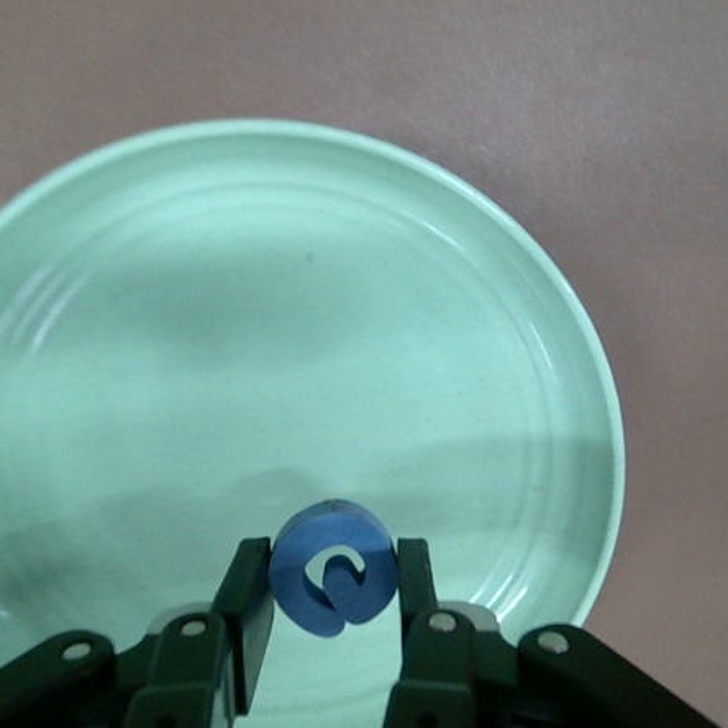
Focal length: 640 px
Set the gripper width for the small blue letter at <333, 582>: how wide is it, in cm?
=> 3.1 centimetres
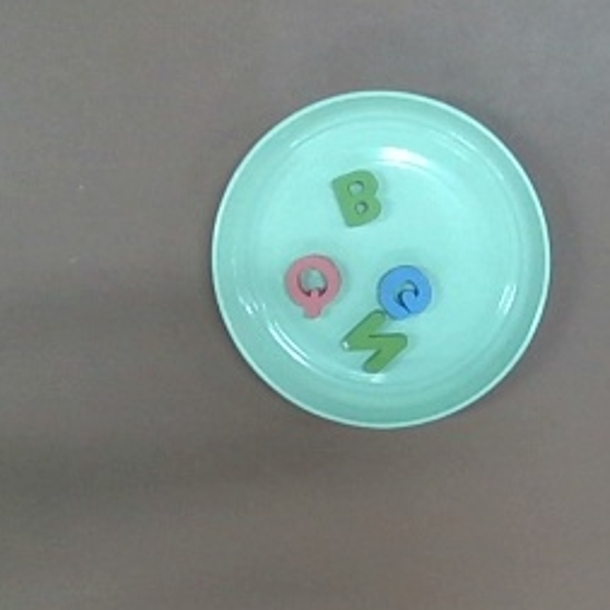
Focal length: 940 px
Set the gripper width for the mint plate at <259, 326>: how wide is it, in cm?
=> 20.0 centimetres
